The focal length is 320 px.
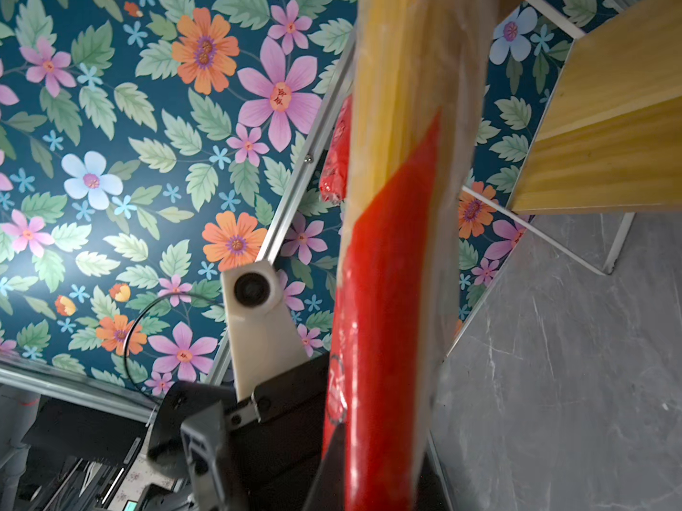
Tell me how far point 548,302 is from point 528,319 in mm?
39

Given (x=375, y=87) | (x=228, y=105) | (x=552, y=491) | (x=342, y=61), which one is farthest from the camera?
(x=228, y=105)

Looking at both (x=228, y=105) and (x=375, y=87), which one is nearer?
(x=375, y=87)

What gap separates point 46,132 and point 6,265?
241 millimetres

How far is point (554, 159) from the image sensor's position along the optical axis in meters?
0.300

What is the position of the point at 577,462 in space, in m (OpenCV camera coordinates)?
(0.256, 0.210, 0.322)

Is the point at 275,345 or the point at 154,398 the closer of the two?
the point at 275,345

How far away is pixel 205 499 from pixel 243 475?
0.083ft

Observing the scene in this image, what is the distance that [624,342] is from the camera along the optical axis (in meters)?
0.319

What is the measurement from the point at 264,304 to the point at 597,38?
405 mm

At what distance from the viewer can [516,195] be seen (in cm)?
33.6

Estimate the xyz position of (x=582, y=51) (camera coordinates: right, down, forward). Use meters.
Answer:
(0.262, -0.208, 0.321)

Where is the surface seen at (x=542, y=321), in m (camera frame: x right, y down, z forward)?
(0.289, 0.089, 0.431)

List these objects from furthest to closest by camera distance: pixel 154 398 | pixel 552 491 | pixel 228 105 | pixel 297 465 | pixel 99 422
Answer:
pixel 99 422 → pixel 154 398 → pixel 228 105 → pixel 552 491 → pixel 297 465

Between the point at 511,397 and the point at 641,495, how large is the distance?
17.4 centimetres

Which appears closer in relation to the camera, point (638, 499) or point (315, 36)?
point (638, 499)

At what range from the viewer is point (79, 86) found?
0.522 metres

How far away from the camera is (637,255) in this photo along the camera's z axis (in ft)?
1.113

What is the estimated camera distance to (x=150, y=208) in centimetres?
58.7

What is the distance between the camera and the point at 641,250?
1.105ft

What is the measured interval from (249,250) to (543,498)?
1.805ft

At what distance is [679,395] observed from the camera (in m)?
0.261

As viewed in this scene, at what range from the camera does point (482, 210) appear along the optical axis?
593mm
